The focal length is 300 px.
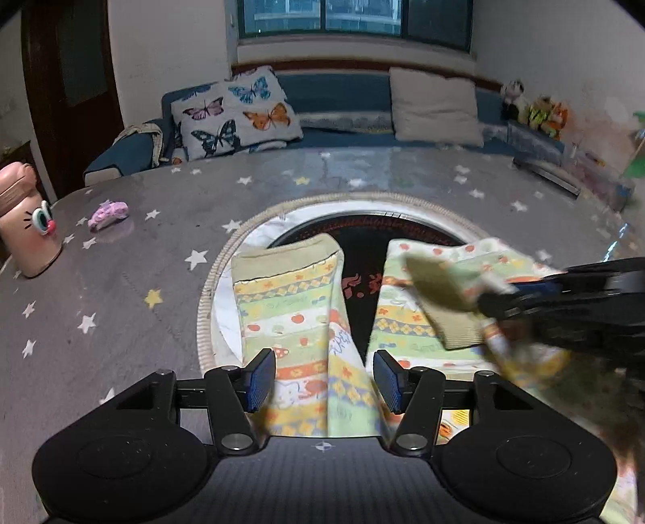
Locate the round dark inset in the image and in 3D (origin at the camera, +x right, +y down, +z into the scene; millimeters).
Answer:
[363,230], at (39, -56, 312)

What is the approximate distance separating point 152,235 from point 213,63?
67.96 inches

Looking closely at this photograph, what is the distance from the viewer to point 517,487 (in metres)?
0.038

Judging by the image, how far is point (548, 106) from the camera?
50.77 inches

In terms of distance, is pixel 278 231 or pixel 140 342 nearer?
pixel 140 342

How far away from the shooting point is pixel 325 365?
0.628ft

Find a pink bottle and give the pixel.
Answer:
[26,226]

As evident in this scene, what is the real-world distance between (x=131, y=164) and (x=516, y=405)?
1466mm

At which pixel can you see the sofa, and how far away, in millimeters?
(343,97), 1502 millimeters

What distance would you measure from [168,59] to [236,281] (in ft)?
6.271

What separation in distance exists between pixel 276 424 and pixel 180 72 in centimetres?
200.6

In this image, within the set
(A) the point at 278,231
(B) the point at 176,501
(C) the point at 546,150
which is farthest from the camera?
(C) the point at 546,150

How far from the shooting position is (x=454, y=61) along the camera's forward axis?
190.1 cm

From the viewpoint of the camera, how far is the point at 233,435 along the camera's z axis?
6.2 cm

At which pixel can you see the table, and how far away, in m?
[161,226], 0.320 m

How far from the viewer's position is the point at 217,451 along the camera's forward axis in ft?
0.189

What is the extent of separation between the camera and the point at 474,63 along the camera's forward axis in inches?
75.09

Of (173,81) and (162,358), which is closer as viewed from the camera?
(162,358)

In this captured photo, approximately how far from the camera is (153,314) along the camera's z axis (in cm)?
22.3

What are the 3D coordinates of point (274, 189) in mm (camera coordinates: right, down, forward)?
(-68, -124, 375)

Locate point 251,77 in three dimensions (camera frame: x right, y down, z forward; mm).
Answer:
(-396, -1091, 1283)
